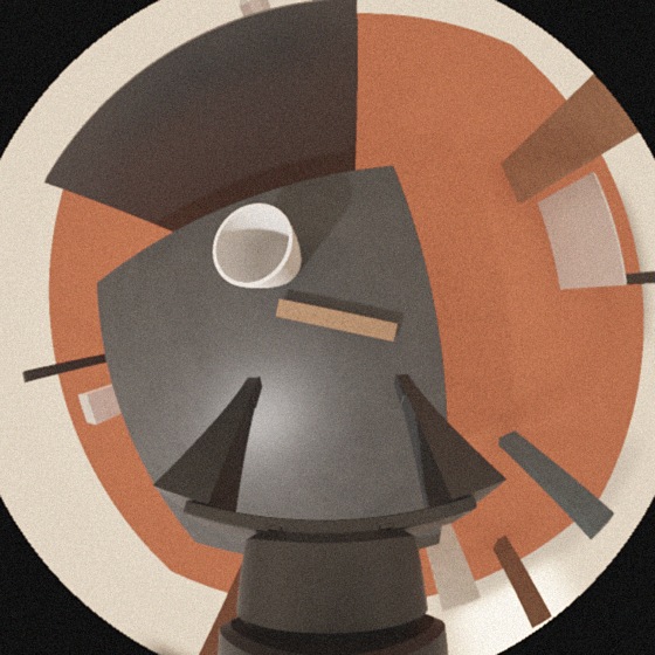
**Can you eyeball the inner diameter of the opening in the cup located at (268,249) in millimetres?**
About 91 mm.

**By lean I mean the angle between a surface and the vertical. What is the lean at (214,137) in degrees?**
About 0°.

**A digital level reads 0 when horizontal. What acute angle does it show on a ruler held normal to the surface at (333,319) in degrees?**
About 90°.

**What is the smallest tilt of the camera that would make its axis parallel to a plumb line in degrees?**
About 6°.

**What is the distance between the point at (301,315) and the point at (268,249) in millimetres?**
About 118 mm.

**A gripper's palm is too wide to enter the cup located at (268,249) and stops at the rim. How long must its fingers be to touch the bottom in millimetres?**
About 101 mm.

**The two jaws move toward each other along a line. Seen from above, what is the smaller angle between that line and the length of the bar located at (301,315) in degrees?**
About 13°.

